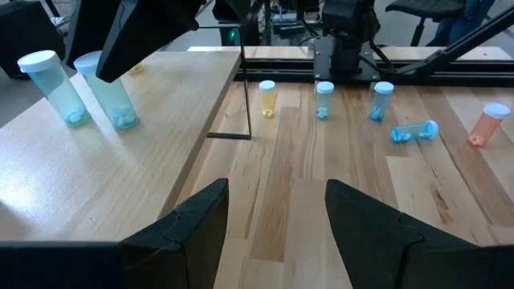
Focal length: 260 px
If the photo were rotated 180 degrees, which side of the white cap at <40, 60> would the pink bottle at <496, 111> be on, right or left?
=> Left.
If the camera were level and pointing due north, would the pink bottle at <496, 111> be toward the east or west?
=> East.
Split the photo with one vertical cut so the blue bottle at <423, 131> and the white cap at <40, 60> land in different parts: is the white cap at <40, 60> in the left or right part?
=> Left.
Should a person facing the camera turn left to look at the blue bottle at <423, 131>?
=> Yes.
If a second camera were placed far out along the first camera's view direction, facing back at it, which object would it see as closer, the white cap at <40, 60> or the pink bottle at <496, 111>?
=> The pink bottle.
